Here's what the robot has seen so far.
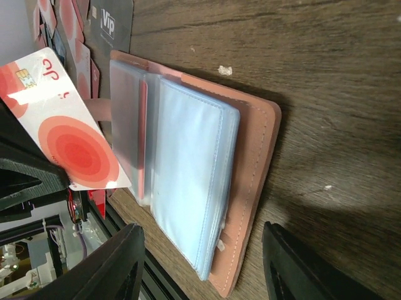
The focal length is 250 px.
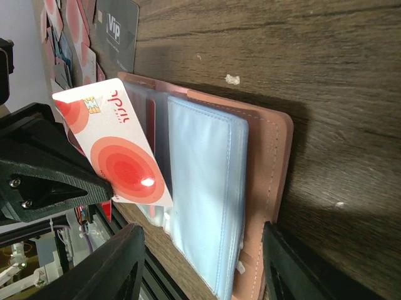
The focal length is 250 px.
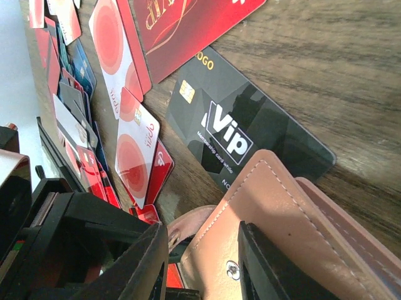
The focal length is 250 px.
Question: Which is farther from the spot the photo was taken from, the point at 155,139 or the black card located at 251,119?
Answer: Measured from the camera, the farther of the point at 155,139 and the black card located at 251,119 is the point at 155,139.

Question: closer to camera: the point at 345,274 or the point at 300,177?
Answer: Of the point at 300,177 and the point at 345,274, the one nearer the lens is the point at 345,274.

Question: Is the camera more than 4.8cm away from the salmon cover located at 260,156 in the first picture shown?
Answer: Yes.

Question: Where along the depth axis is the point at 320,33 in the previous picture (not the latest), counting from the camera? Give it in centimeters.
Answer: The distance between the lens and the point at 320,33 in the previous picture (not the latest) is 7.2cm.

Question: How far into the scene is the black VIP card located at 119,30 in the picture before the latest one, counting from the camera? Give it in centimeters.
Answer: The camera is separated from the black VIP card located at 119,30 in the picture before the latest one by 18.6cm.

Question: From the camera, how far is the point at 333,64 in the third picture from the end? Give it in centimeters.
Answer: The depth at the point at 333,64 in the third picture from the end is 7.2cm.

